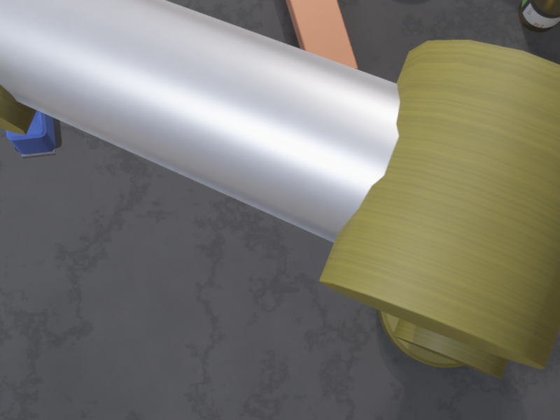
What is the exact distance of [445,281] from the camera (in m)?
0.316

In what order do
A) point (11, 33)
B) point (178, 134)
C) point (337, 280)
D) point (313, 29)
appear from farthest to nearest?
point (313, 29), point (11, 33), point (178, 134), point (337, 280)

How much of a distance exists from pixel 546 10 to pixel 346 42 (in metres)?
0.195

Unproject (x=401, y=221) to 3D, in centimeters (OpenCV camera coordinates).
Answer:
(4.5, 0.4, 32.8)

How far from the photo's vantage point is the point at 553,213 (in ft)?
1.064

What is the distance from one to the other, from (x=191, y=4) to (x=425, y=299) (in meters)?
0.671

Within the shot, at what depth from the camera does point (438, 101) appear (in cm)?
33.6

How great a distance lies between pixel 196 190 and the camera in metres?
0.901

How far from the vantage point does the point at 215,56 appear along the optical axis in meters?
0.381

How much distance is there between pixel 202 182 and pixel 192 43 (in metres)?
0.062

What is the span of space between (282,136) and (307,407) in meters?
0.561

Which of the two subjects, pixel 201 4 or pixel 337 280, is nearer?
pixel 337 280

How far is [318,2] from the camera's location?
34.64 inches

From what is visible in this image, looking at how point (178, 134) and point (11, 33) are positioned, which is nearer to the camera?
point (178, 134)

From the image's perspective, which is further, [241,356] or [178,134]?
[241,356]

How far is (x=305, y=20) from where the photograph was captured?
87.8 cm

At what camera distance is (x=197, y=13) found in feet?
1.337

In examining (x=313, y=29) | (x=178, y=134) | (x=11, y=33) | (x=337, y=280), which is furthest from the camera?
(x=313, y=29)

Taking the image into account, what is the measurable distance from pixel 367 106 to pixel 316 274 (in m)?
0.544

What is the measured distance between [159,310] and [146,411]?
100mm

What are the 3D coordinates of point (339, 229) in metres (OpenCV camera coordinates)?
(0.025, 0.008, 0.364)

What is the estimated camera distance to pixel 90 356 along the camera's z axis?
34.70 inches

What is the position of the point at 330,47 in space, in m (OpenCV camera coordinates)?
(0.050, -0.161, 0.874)
